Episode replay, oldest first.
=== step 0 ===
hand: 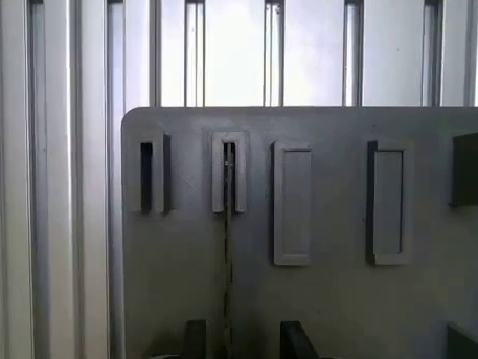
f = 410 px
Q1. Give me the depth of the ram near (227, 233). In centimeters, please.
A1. 19.9cm

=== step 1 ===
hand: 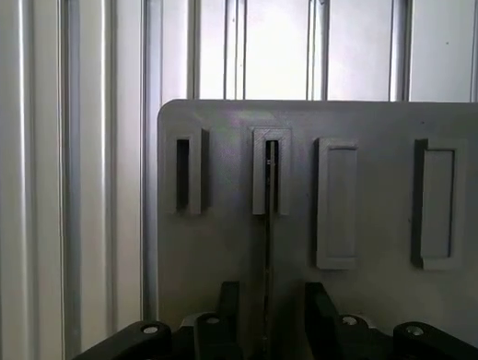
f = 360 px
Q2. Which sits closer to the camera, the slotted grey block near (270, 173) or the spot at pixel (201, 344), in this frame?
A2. the spot at pixel (201, 344)

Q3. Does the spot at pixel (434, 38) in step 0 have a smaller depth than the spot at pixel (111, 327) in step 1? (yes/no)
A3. no

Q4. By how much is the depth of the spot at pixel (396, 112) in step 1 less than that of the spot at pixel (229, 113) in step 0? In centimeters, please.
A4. 3.7cm

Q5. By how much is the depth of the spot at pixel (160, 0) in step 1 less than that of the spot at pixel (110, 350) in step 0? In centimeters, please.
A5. 3.1cm

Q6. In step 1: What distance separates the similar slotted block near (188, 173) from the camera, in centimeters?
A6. 15.0cm

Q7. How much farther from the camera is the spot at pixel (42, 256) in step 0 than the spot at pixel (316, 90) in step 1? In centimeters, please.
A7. 3.0cm

